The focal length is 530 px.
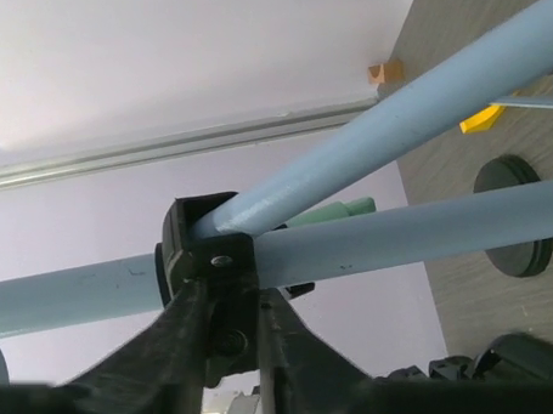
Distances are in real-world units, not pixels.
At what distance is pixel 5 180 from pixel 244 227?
82.5 cm

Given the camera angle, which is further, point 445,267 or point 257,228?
point 445,267

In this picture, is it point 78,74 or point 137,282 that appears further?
point 78,74

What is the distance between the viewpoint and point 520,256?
460 millimetres

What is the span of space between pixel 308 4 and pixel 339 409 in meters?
0.639

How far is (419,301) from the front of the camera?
2.693 feet

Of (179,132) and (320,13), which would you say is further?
(179,132)

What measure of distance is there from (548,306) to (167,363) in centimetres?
45.3

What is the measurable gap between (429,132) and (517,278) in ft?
1.435

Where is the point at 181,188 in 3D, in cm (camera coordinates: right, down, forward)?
(-15.7, -3.0, 86.2)

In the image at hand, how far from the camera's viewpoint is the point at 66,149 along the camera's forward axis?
84.2 centimetres

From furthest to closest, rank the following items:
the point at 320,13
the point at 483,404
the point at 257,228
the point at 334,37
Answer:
the point at 334,37
the point at 320,13
the point at 257,228
the point at 483,404

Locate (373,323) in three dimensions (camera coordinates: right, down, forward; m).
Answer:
(0.148, 0.180, 0.809)

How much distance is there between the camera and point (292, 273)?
15.6 centimetres

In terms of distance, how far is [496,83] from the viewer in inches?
4.33

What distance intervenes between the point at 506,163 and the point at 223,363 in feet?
1.305

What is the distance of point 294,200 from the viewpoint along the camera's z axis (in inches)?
5.29

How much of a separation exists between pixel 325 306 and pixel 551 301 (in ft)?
1.322

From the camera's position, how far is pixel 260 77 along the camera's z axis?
2.492 ft

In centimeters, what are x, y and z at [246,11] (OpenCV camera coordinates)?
(-3.6, -22.6, 61.8)

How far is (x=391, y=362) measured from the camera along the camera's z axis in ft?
2.602

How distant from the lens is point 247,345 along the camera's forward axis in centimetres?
13.6

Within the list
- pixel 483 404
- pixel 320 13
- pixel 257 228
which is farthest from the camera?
pixel 320 13
